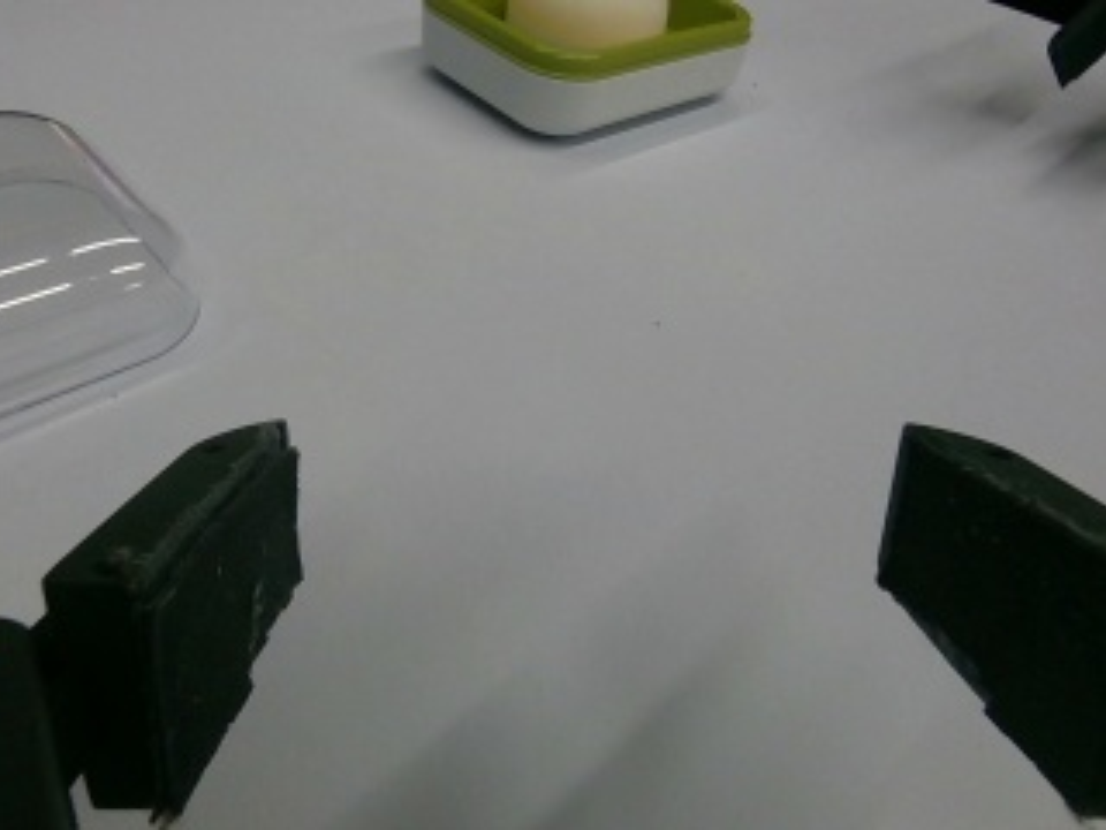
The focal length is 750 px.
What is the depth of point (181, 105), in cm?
28.0
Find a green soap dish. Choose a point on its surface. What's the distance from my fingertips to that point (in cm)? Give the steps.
Where the fingertips would meet: pixel (589, 465), depth: about 11.4 cm
Green soap dish: pixel (565, 91), depth: about 28.3 cm
Ahead = object depth - fingertip depth = 28.3 - 11.4 = 16.9 cm
Right of the fingertips: about 0.5 cm
Down from the fingertips: about -13.0 cm
Straight-line distance = sqrt(ahead^2 + right^2 + down^2) = sqrt(16.9^2 + 0.5^2 + (-13.0)^2) = 21.3 cm
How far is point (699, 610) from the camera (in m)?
0.167
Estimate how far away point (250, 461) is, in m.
0.085
